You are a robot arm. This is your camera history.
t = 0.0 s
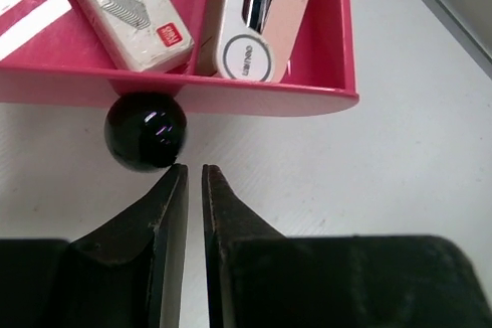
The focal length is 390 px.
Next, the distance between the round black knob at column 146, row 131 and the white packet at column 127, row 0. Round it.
Somewhere around 5 centimetres.
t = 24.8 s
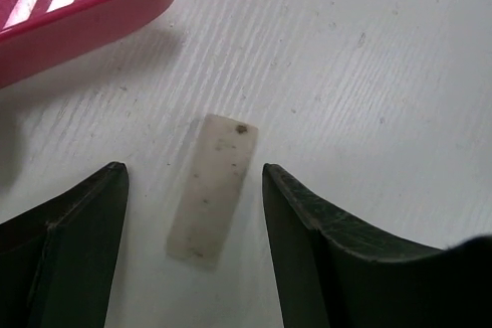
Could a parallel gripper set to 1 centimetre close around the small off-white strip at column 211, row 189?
no
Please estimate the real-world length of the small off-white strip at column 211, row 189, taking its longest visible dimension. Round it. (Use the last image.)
I make the small off-white strip at column 211, row 189 about 6 centimetres.
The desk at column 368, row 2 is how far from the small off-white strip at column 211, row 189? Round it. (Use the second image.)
I get 11 centimetres.
